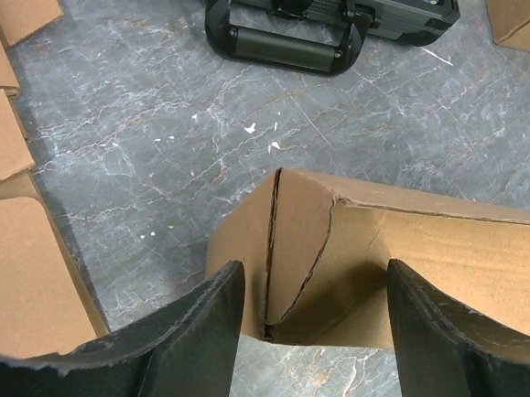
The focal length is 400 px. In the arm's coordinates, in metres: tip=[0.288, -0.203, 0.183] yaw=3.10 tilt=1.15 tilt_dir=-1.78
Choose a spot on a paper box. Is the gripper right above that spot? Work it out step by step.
Paper box: pixel (6, 295)
Spot straight below the gripper: (314, 270)
Offset right in the picture ≈ -0.140 m
Offset up in the picture ≈ -0.005 m
Picture right, in the arm's axes = (cos(yaw), sin(yaw)) = (cos(3.10), sin(3.10)) = (-0.999, 0.042)
Picture up, in the arm's axes = (-sin(yaw), cos(yaw)) = (-0.042, -0.999)
Move = offset right × picture right + offset up × picture up = -0.140 × (-0.999, 0.042) + (-0.005) × (-0.042, -0.999) = (0.140, -0.001) m
New position = tip + move = (0.288, -0.203) + (0.140, -0.001) = (0.428, -0.204) m
Distance to move = √(0.140² + (-0.001)²) = 0.140 m
Lined up (within 0.02 m)? 0.140 ≥ 0.02, so no
